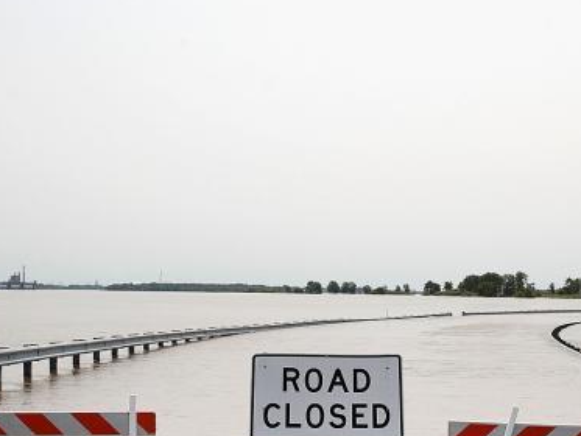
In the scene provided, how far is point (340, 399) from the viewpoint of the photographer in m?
11.1

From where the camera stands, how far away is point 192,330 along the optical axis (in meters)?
51.5

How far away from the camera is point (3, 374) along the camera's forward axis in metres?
34.6

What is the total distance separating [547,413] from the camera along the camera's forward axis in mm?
21509

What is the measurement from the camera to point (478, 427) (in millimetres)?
10822

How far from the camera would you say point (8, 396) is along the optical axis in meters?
26.1

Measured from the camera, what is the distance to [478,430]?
10.8 meters

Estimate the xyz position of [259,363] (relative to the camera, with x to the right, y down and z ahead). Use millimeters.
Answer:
(-298, 1395, 11140)

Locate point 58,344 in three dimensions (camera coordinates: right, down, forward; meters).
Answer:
(-6.33, 3.47, 31.90)

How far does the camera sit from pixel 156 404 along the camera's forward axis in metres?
23.2

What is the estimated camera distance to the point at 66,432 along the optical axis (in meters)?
10.7

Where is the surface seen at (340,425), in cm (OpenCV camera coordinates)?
(48, 199, 1107)

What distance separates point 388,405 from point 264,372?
1230 millimetres

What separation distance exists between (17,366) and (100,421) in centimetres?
3079
